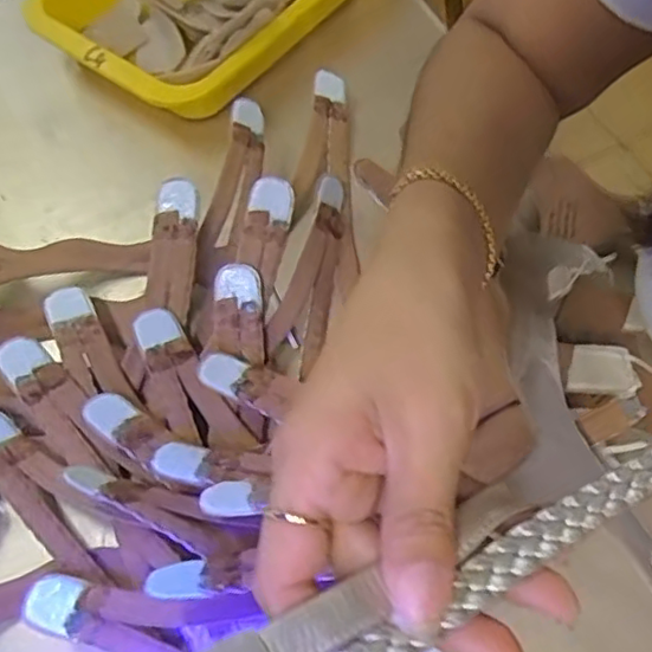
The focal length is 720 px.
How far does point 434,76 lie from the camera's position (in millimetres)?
359

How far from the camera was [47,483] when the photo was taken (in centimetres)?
39.2

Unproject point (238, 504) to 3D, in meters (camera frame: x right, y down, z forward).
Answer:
(-0.039, 0.081, 0.332)

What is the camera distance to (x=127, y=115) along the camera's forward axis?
1.808 ft

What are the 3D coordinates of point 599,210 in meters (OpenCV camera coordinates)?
(0.168, -0.071, 0.428)

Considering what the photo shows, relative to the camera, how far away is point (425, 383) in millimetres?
209

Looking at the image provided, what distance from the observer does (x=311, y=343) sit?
0.435m

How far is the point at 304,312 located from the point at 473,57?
176 millimetres

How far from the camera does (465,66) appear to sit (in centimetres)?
34.6

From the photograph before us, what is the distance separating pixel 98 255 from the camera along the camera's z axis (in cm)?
47.3

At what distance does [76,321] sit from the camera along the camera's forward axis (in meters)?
0.429

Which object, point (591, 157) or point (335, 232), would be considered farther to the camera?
point (591, 157)

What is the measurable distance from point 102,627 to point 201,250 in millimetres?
219

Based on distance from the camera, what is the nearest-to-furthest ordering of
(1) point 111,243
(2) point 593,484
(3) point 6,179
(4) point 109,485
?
(2) point 593,484
(4) point 109,485
(1) point 111,243
(3) point 6,179

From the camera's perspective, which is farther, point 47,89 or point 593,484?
point 47,89

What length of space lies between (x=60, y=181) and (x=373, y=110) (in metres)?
0.237

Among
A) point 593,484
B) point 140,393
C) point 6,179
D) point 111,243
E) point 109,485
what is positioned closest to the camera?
point 593,484

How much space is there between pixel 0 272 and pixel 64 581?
0.194 metres

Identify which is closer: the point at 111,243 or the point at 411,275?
the point at 411,275

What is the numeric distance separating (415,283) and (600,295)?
0.213m

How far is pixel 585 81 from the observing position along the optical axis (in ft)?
1.202

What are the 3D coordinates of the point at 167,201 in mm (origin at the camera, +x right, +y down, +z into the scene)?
(-96, -77, 443)

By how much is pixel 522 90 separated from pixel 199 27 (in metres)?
0.303
